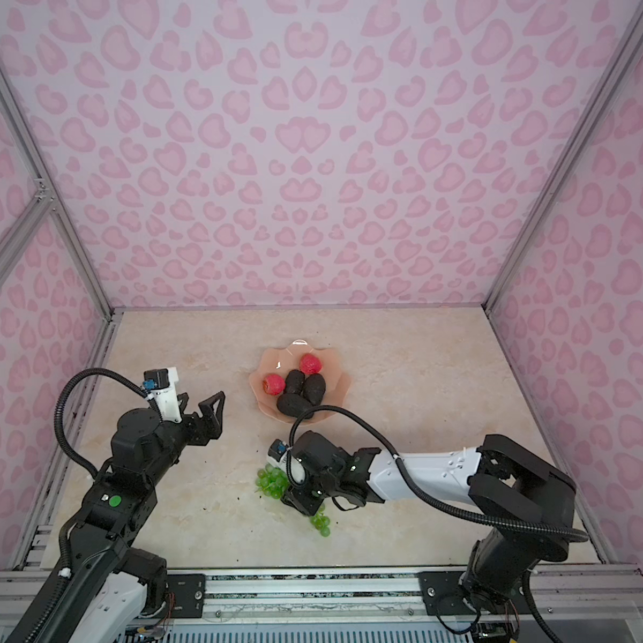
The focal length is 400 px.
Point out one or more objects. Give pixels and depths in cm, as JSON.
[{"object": "right aluminium corner post", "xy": [637, 32], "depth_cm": 72.0}, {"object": "aluminium base rail", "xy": [184, 605], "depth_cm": 73.7}]
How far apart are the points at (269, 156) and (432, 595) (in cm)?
96.6
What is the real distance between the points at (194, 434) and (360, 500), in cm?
28.7
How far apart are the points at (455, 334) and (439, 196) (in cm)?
41.0
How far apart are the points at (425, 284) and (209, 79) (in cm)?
79.4
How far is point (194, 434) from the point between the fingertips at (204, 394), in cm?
10.6
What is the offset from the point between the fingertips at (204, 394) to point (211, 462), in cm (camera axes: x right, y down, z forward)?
-1.3, 17.9, 16.8
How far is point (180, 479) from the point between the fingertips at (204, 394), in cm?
26.1
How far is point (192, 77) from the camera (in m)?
0.809
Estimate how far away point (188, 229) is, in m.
1.064
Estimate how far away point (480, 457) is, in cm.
50.0
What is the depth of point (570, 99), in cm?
82.8
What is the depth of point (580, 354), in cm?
91.9
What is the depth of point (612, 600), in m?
0.741
